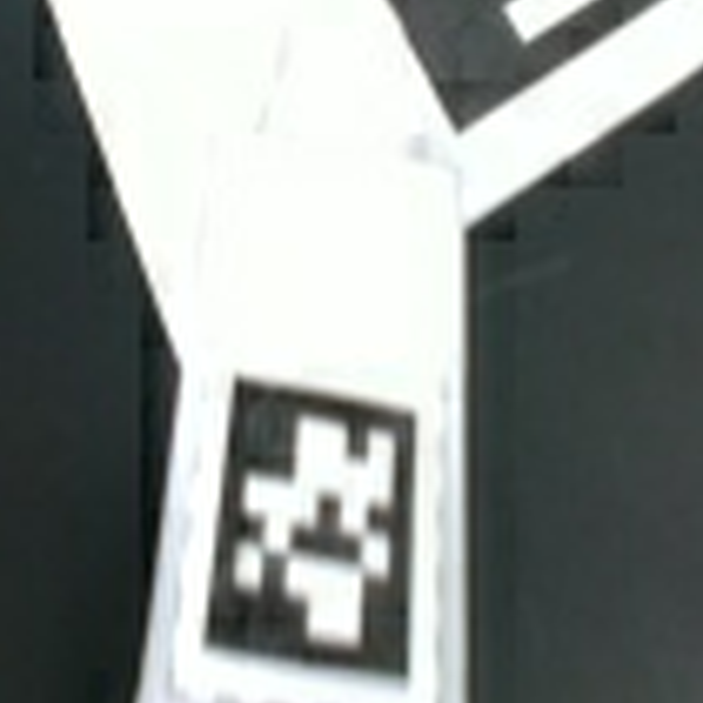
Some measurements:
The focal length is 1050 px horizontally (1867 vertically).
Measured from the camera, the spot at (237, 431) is 0.106 m away.
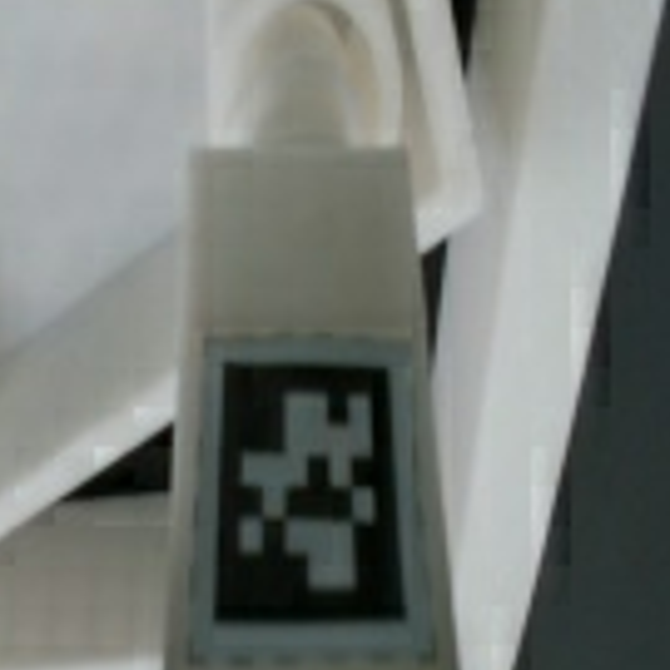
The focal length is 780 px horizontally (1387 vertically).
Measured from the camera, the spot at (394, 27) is 0.139 m away.
